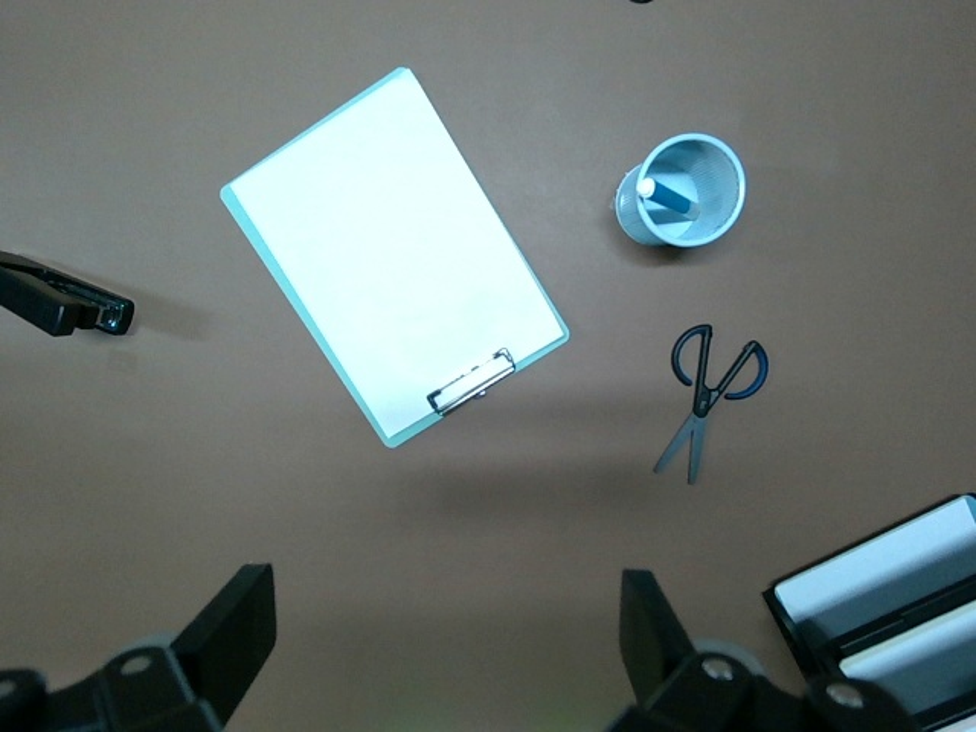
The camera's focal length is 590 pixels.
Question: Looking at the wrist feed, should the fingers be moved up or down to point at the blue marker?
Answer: Up, in the camera frame.

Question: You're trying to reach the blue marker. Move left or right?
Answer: I'd say right.

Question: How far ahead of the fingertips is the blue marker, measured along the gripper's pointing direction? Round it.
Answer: Roughly 35 centimeters.

